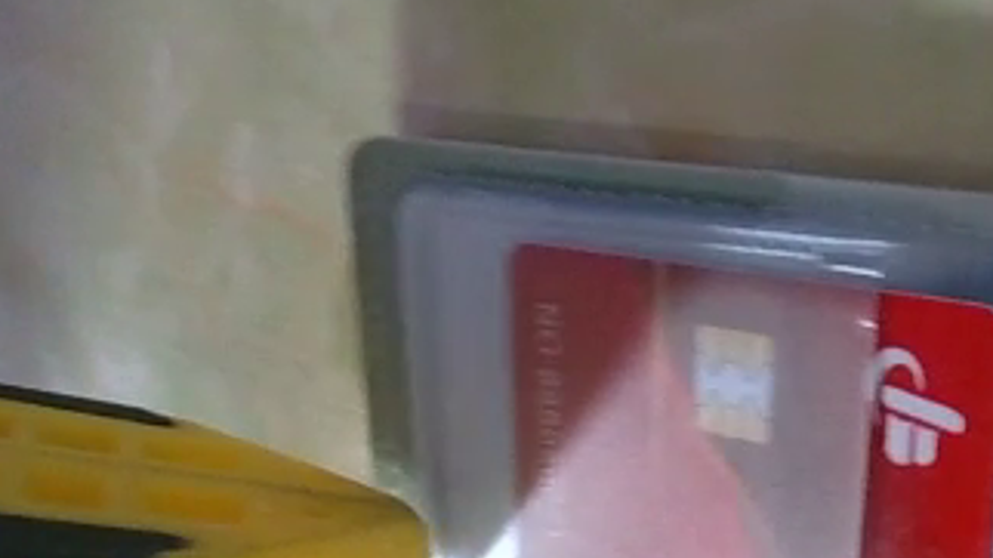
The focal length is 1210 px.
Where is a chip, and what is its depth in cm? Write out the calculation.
Location: (735, 383)
Endpoints: (732, 331), (732, 439)
Size in the image = 439 − 331 = 108 px
True size ≈ 1.1 cm
Distance = focal length × true size / size in the image = 1210 × 1.1 / 108 = 12.3 cm
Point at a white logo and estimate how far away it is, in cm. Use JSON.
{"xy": [911, 405], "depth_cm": 10.5}
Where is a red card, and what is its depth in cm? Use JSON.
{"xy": [923, 544], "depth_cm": 10.7}
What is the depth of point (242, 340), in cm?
17.4
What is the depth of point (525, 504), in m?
0.138
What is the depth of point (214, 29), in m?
0.159
